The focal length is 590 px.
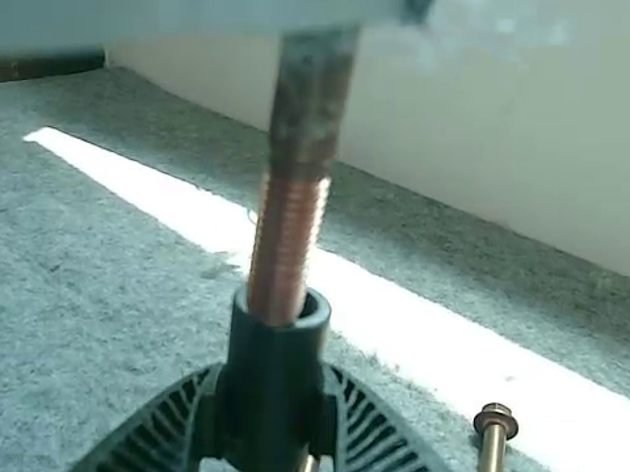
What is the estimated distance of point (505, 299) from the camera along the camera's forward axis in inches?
15.35

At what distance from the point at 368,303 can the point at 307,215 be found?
276mm

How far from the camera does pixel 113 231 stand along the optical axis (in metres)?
0.403

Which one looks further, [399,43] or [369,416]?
[399,43]

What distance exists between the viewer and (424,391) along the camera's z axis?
0.305 metres

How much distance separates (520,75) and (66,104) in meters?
0.435

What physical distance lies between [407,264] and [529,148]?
0.135 m

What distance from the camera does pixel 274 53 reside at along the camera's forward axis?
57.6 centimetres

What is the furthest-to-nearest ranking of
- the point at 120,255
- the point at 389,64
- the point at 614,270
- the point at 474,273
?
the point at 389,64 → the point at 614,270 → the point at 474,273 → the point at 120,255

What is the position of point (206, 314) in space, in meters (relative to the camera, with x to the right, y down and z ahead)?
(-0.062, 0.045, 0.338)

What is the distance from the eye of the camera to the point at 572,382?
1.070 ft

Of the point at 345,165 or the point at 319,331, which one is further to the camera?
the point at 345,165

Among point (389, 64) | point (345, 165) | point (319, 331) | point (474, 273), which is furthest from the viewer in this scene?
point (345, 165)

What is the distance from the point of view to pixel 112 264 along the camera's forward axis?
1.211ft

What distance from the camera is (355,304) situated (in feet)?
1.196

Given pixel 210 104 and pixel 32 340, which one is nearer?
pixel 32 340

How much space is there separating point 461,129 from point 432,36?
75 millimetres

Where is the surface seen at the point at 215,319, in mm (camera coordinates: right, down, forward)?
(-57, 48, 335)

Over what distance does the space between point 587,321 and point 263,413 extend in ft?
1.047

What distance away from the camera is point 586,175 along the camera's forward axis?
43.7cm

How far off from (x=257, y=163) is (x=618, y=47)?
29.0cm

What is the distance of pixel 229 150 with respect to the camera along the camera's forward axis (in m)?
0.554

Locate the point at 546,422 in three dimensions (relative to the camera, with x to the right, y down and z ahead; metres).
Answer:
(0.116, 0.094, 0.296)
